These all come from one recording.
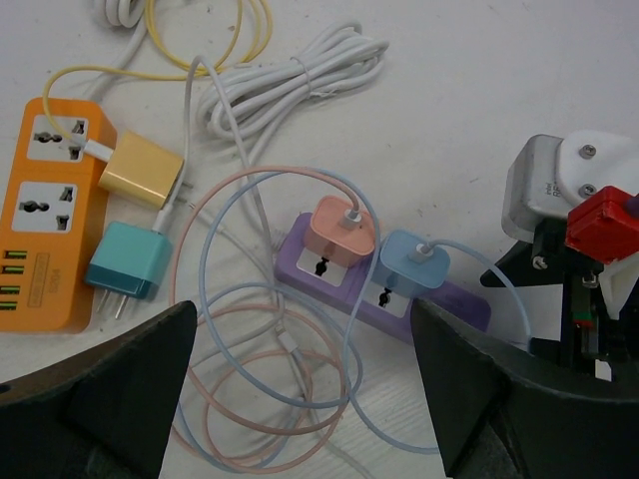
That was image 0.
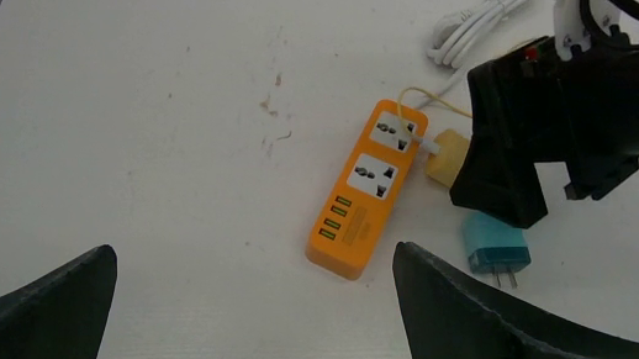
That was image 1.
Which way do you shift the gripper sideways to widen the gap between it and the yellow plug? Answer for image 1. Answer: left
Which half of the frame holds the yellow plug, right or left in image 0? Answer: left
